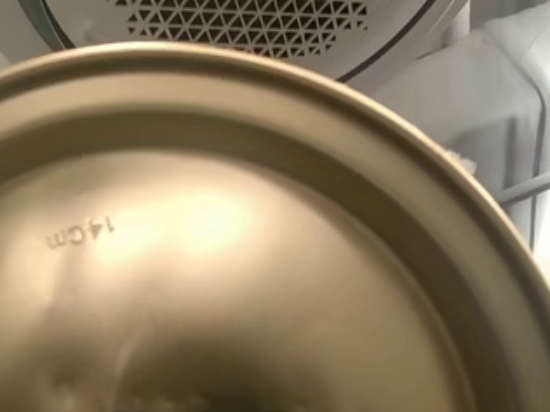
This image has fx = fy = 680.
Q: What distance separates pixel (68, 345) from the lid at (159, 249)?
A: 0.03 meters.
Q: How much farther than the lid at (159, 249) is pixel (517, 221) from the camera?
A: 2.28 meters.
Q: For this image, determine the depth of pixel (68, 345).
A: 0.14 meters.
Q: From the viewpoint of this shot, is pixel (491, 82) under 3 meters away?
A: Yep.
